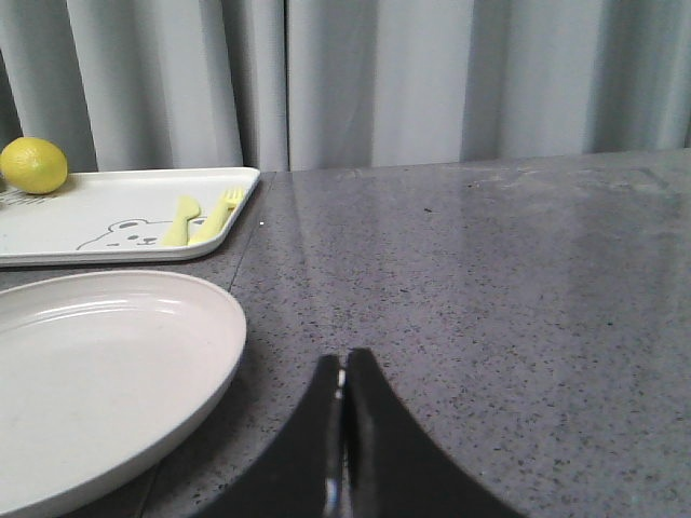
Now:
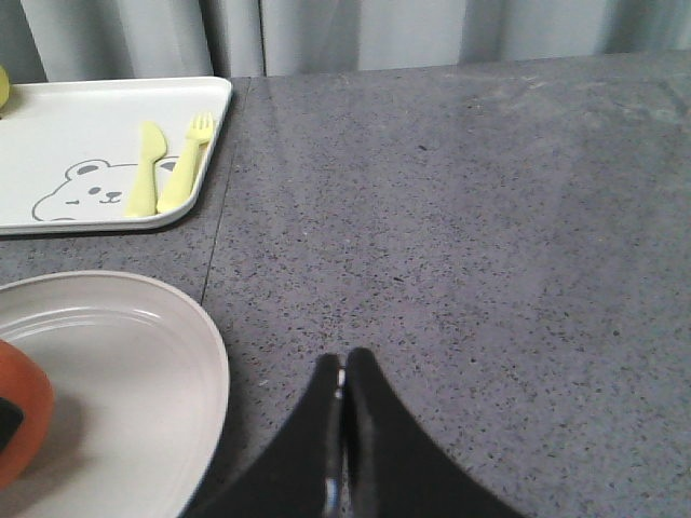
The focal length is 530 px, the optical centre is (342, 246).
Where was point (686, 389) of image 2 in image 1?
[680, 359]
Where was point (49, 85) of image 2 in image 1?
[99, 174]
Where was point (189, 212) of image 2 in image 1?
[216, 249]
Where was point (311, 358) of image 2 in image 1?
[322, 341]
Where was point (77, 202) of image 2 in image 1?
[117, 244]
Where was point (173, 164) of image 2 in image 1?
[204, 220]
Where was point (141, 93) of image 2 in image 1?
[180, 180]
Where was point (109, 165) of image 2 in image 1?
[147, 222]
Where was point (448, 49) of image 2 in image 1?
[449, 148]
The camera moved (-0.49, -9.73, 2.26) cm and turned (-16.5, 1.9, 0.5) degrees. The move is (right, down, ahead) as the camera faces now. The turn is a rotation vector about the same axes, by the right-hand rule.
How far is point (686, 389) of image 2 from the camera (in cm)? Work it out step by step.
In image 1: (680, 359)
Lens distortion: small
Without the rotation = (680, 359) rotated by (16.5, -1.9, -0.5) degrees = (650, 201)
Disparity in y = 201 - 389 = -188 px
Pixels from centre = 201 - 246 = -45 px
Depth = (focal length * move down - pixels from centre * move ahead) / disparity = (530 * (-9.73) - (-45) * 2.26) / (-188) = (-5156.9 - (-101.7)) / (-188) = -5055.2 / (-188) = 26.9 cm
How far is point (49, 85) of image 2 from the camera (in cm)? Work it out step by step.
In image 1: (99, 174)
Lens distortion: small
Without the rotation = (99, 174) rotated by (16.5, -1.9, -0.5) degrees = (54, 7)
Disparity in y = 7 - 85 = -78 px
Pixels from centre = 7 - 246 = -239 px
Depth = (focal length * move down - pixels from centre * move ahead) / disparity = (530 * (-9.73) - (-239) * 2.26) / (-78) = (-5156.9 - (-540.14)) / (-78) = -4616.76 / (-78) = 59.2 cm
